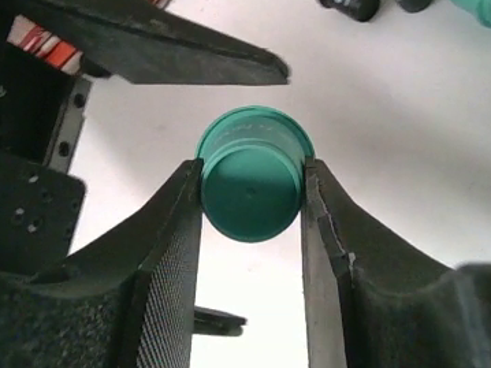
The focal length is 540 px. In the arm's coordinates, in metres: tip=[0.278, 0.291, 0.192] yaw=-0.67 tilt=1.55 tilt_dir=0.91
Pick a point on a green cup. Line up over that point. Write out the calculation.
Green cup: pixel (253, 149)
Going straight down, the gripper lands at: (232, 176)
Gap right in the image ~ 0.016 m
Gap up in the image ~ -0.005 m (as if seen from straight overhead; perspective puts the point's pixel above the landing spot)
Image right, in the arm's axes = (cos(yaw), sin(yaw)) = (cos(-0.67), sin(-0.67)) = (0.784, -0.621)
Image up, in the arm's axes = (-sin(yaw), cos(yaw)) = (0.621, 0.784)
Move = gap right * image right + gap up * image up = 0.016 * (0.784, -0.621) + (-0.005) * (0.621, 0.784) = (0.009, -0.014) m
Goal = tip + move = (0.278, 0.291) + (0.009, -0.014) = (0.287, 0.277) m
Length of the move = sqrt(0.009**2 + (-0.014)**2) = 0.017 m
Lined up to begin with (within 0.02 m)? 0.017 < 0.02, so yes
